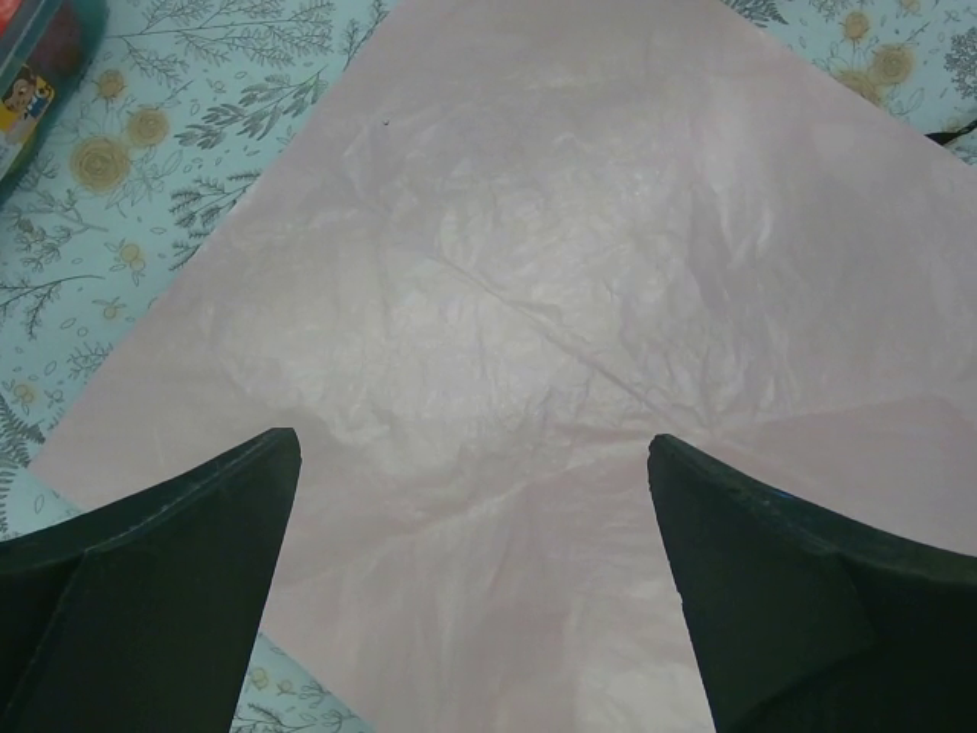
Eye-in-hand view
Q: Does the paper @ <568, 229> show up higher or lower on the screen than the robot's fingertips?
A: higher
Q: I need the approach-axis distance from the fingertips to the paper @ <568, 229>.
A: 260 millimetres
